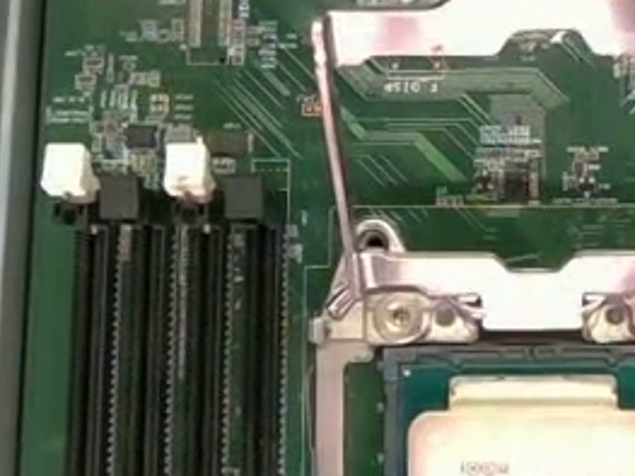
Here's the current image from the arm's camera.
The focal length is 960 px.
Question: What's the range from the camera to the spot at (527, 252)?
Answer: approximately 6.7 in

Question: Compute the depth of the spot at (554, 264) in camera coordinates.
Answer: approximately 6.6 in

Question: From the camera's point of view, is the spot at (295, 177) more than 11 in away? Write 1 for yes and 0 for no.
Answer: 0

Question: Depth estimate for the spot at (201, 199), please.
Answer: approximately 6.5 in

